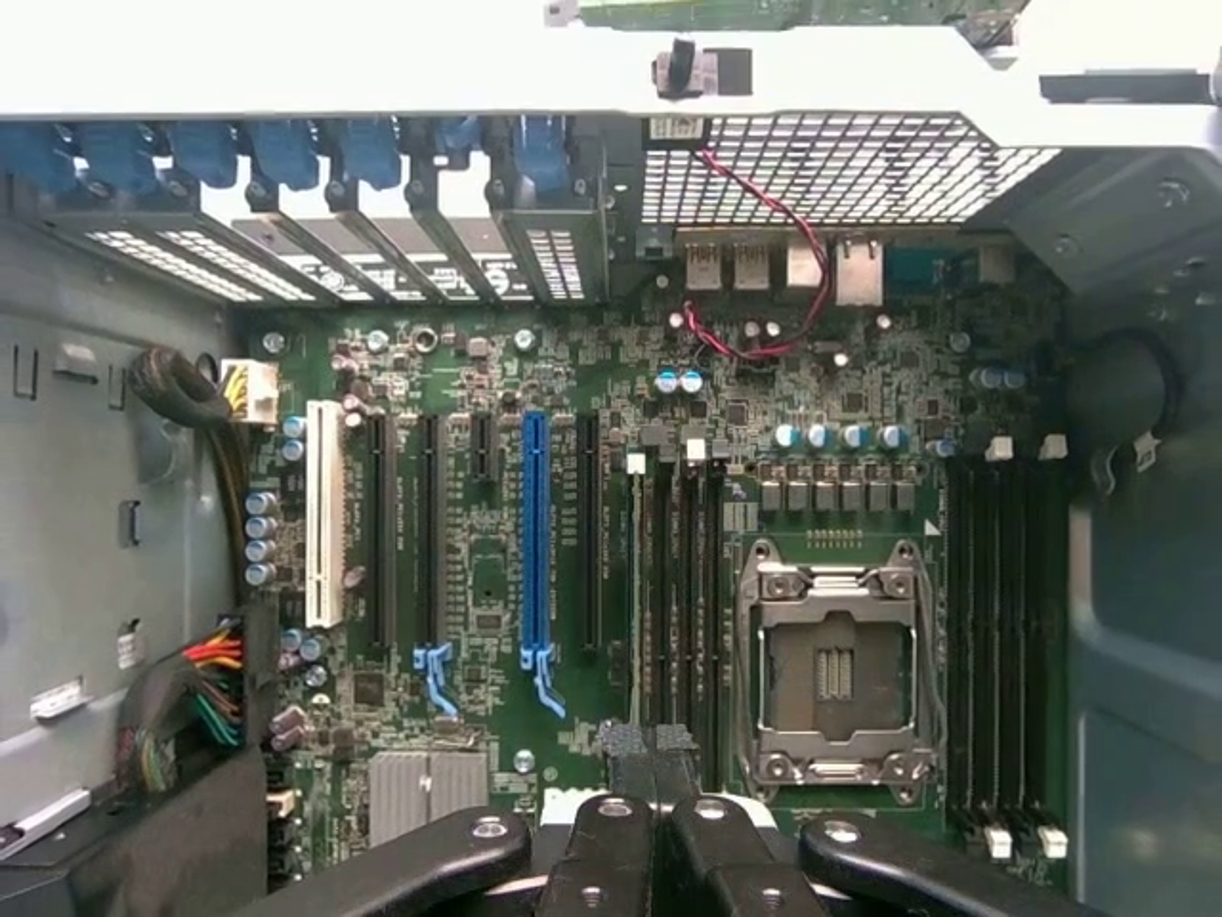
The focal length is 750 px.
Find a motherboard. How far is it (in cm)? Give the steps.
Pixel: (545, 533)
Opposite edges: (251, 567), (1062, 567)
Size in the image = 1062 - 251 = 811 px
Real size: about 31.8 cm
Depth = focal length * real size / size in the image = 750 * 31.8 / 811 = 29.4 cm
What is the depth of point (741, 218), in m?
0.257
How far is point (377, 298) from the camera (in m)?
0.290
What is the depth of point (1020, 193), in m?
0.231
